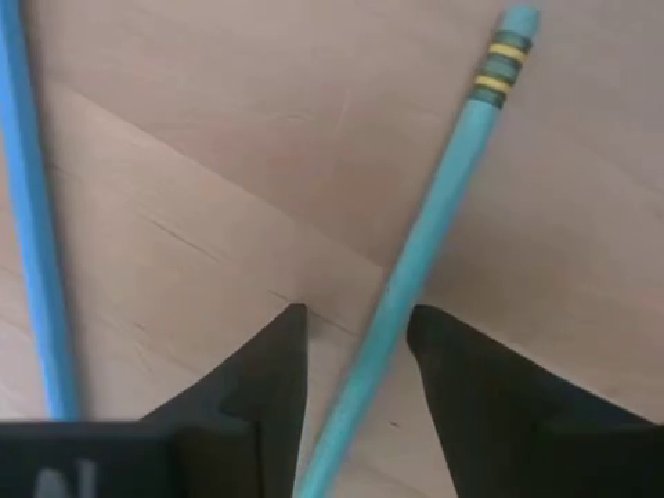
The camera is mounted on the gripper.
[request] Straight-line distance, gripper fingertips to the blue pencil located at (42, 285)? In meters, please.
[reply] 0.073 meters
